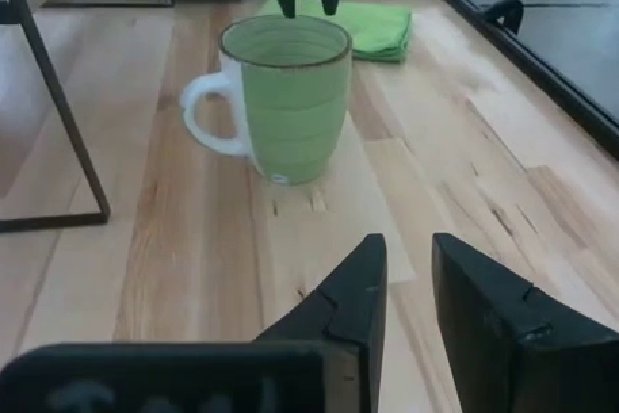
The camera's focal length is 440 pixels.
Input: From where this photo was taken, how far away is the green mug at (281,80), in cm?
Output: 26.7 centimeters
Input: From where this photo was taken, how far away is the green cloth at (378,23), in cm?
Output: 56.7 centimeters
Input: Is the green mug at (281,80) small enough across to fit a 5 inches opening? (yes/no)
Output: yes
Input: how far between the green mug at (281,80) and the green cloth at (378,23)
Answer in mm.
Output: 336 millimeters
